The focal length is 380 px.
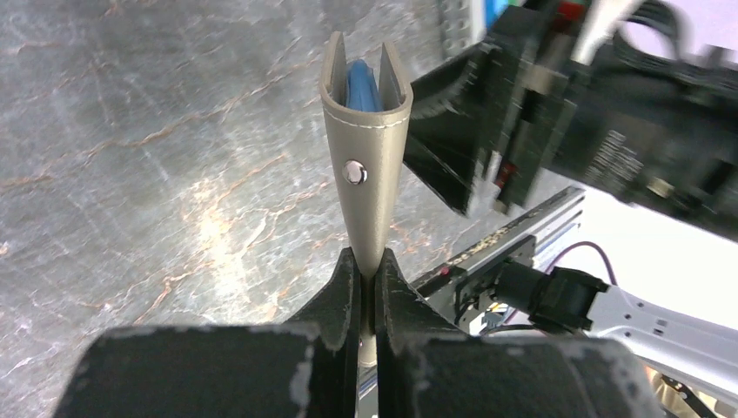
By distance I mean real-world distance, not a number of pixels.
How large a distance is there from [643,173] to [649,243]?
65.4 centimetres

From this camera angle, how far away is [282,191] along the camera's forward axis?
28.2cm

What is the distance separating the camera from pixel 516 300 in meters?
0.514

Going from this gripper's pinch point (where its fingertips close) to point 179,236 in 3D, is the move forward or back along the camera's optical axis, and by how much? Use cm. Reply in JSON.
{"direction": "forward", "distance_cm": 9.1}

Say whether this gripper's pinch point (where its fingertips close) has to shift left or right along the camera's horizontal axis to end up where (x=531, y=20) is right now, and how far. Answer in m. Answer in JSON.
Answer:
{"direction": "right", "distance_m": 0.054}

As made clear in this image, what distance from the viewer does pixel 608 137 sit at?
0.144m

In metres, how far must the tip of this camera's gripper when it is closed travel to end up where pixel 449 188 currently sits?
0.073

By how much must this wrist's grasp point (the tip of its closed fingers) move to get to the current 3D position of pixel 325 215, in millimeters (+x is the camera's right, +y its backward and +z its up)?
(-40, -165, 14)

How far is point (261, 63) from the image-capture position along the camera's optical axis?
0.247 meters

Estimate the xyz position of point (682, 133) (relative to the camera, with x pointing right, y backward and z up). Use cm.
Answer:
(10.8, -13.1, 2.7)

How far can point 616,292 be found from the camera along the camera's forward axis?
0.429 meters

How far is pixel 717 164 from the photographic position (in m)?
0.129

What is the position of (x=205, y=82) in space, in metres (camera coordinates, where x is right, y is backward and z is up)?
(-0.103, -0.227, 0.078)

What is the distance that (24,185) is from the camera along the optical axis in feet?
0.604

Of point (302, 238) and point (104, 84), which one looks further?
point (302, 238)

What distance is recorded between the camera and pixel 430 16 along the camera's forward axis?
335mm

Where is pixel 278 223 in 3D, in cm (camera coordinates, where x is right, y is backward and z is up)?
(-7.3, -28.7, -1.0)

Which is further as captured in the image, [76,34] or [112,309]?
[112,309]

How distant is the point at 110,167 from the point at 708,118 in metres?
0.272

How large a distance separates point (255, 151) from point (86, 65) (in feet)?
0.331

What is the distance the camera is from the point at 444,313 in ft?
1.596

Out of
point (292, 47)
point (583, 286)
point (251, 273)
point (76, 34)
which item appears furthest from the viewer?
point (583, 286)

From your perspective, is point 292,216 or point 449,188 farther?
point 292,216

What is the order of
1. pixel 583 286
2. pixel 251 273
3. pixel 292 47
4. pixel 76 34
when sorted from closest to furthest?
1. pixel 76 34
2. pixel 292 47
3. pixel 251 273
4. pixel 583 286

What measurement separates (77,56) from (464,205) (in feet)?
0.684

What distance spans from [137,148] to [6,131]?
2.07 inches

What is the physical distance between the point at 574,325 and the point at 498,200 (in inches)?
13.01
